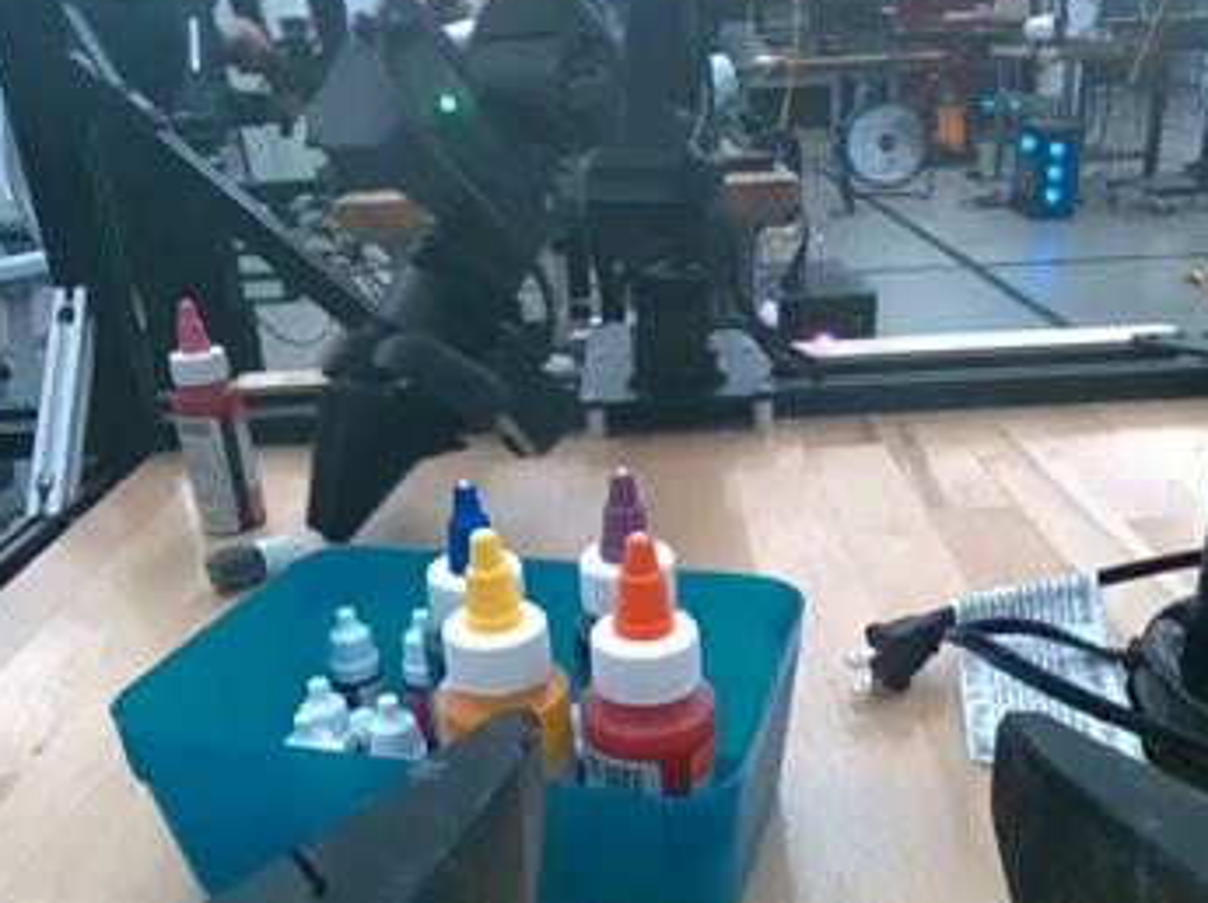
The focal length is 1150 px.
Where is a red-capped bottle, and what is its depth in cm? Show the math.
Position in the image: (646, 705)
Edge pixels: (649, 537), (649, 792)
Size in the image = 792 − 537 = 255 px
Physical size ≈ 6.1 cm
Distance from the camera = focal length × physical size ÷ size in the image = 1150 × 6.1 ÷ 255 = 27.5 cm
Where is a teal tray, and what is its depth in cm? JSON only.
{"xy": [646, 855], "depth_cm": 27.7}
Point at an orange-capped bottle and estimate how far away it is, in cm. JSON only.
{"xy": [505, 677], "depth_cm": 28.1}
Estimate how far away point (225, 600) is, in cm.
54.0
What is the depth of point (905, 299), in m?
3.32
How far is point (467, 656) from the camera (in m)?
0.28
